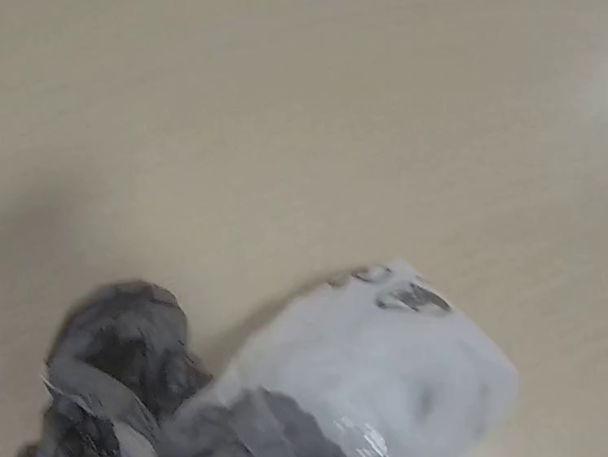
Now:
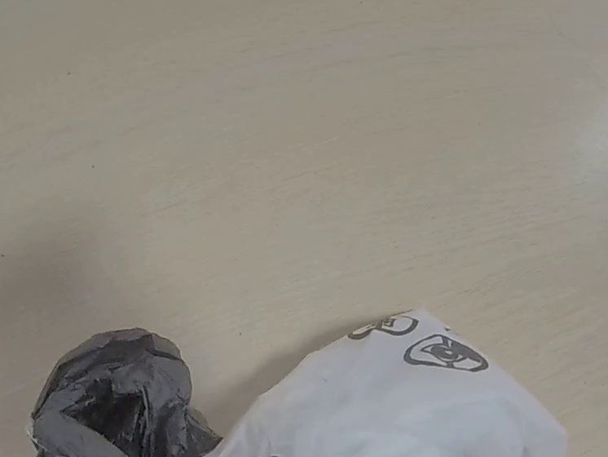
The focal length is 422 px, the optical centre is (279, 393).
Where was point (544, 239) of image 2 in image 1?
[521, 194]
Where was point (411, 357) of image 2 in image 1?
[381, 301]
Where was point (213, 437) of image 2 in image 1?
[207, 375]
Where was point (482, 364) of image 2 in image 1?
[444, 309]
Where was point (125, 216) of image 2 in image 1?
[122, 174]
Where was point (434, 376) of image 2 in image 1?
[401, 319]
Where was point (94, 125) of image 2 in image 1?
[87, 85]
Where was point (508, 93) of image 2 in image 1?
[494, 50]
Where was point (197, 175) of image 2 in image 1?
[189, 133]
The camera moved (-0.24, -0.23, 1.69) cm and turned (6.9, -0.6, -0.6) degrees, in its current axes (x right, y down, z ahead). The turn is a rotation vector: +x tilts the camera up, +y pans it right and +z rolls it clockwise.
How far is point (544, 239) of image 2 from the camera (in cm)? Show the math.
In image 1: (521, 194)
Lens distortion: too large to triangulate
Depth by eye ≈ 18.6 cm
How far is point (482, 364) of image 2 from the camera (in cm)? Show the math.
In image 1: (444, 309)
Lens distortion: too large to triangulate
Depth by eye ≈ 11.1 cm
